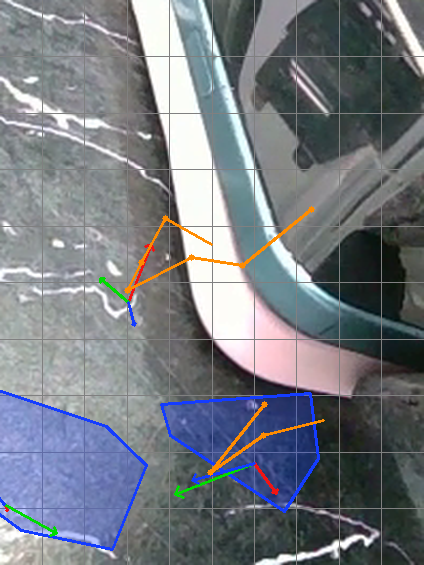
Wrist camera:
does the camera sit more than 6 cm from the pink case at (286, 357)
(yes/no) Yes
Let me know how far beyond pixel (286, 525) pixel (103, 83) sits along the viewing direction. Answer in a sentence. The extra depth of pixel (103, 83) over pixel (286, 525) is 4.4 cm.
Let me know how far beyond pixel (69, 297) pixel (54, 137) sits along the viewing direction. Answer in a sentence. Seen from the camera, pixel (54, 137) lies further off than pixel (69, 297) by about 2.1 cm.
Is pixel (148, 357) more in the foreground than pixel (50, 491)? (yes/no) No
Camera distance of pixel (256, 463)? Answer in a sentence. Pixel (256, 463) has a depth from the camera of 13.2 cm.
